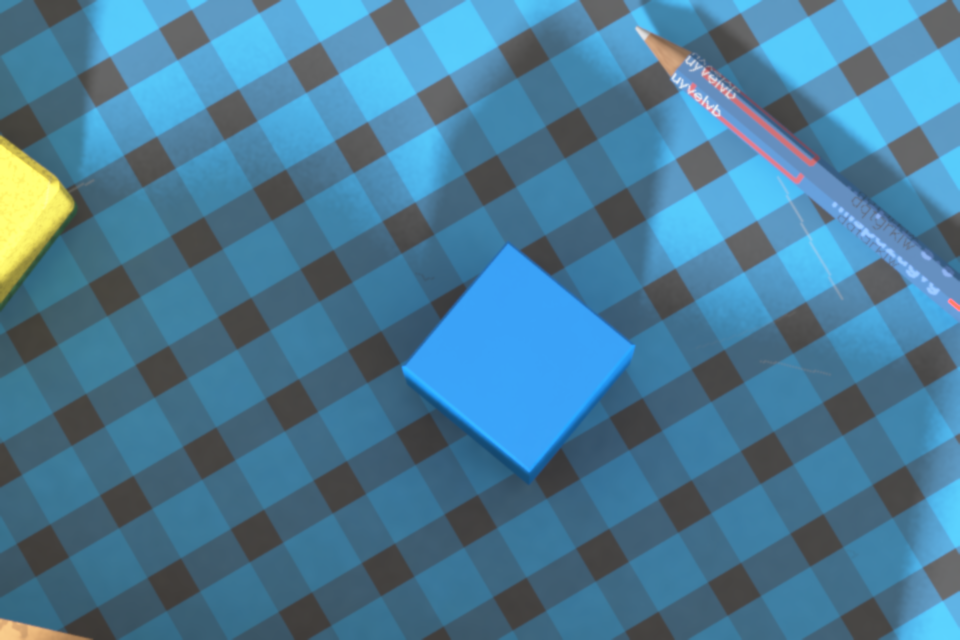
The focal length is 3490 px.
Question: Estimate depth: the spot at column 569, row 356. Use millimeters. Tell me briefly.
Answer: Depth: 837 mm.

Question: What's the depth to the spot at column 423, row 302 in millimeters? Answer in a sentence.
Answer: It's 879 mm away.

Question: What depth would a depth sensor at the camera report for the cube near column 518, row 362 in millimeters? Answer in a sentence.
Answer: It's 837 mm away.

Question: What depth would a depth sensor at the camera report for the spot at column 529, row 283 in millimeters? Answer in a sentence.
Answer: The camera is 840 mm from the spot at column 529, row 283.

Question: Give me the depth of the spot at column 799, row 43. Use millimeters. Tell me briefly.
Answer: Close to 887 mm.

Question: Estimate how far the cube near column 518, row 362 lies from the spot at column 529, row 283 in the physical scene. Use millimeters. Answer in a sentence.
Answer: I get 19 mm.

Question: Find the distance between the spot at column 479, row 363 and the camera. Use millimeters. Answer in a sentence.
Answer: It's 837 mm away.

